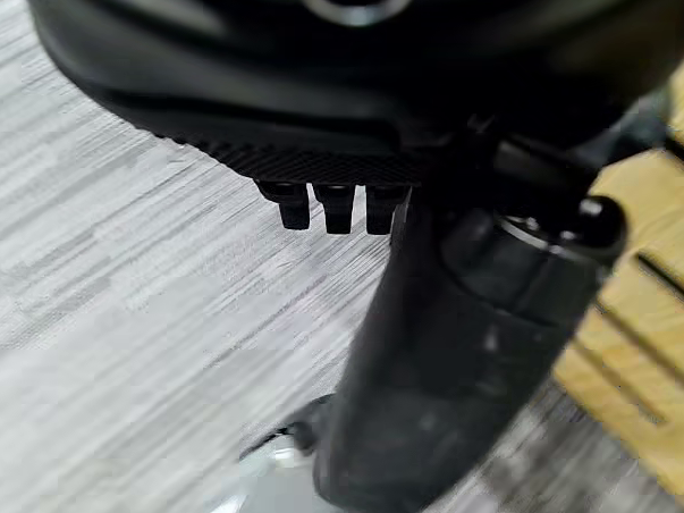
Prompt: How far from the camera would you say the surface at (44, 64) is? Reply in plain English.
Response: Maybe 101.1 cm.

Prompt: What's the distance to the surface at (33, 385) from the camera position? Reply in plain English.
Response: About 62.7 cm from the camera.

Prompt: Guess how far the surface at (438, 375) is from the lens. Reply in plain English.
Response: Estimated at 6.3 cm.

